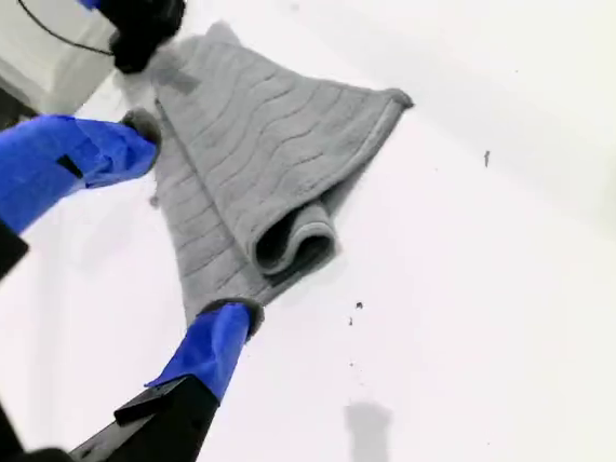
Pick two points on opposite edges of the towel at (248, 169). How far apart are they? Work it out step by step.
Actual span ≈ 18.6 cm
Endpoints: (193, 318), (286, 69)
Apparent span = √((286 − 193)² + (318 − 69)²) = 266 px
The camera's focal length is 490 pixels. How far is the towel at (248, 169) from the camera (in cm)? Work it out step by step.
Distance = focal length × actual span / apparent span = 490 × 18.6 / 266 = 34.3 cm
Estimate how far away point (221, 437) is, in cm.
24.0
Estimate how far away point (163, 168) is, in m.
0.417
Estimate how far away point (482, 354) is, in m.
0.182
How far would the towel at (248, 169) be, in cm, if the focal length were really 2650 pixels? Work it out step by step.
Distance = focal length × actual span / apparent span = 2650 × 18.6 / 266 = 185.3 cm
